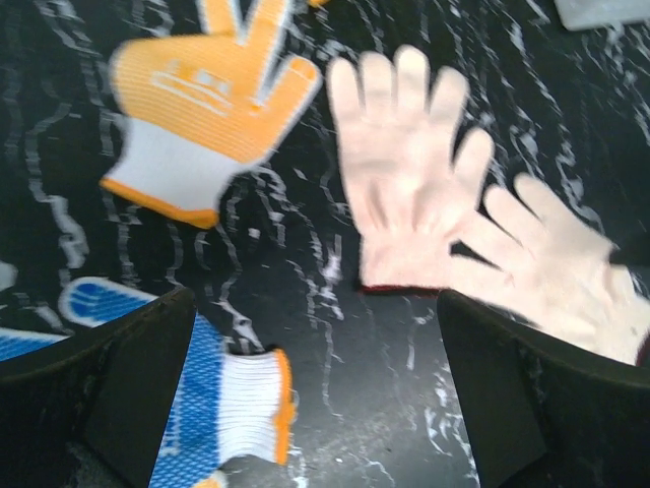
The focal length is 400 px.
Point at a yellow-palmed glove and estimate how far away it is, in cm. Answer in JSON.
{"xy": [208, 104], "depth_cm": 28.0}
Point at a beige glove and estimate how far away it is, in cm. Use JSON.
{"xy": [411, 200], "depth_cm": 32.5}
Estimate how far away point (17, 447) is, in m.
0.064
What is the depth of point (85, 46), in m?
0.291
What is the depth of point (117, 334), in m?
0.095
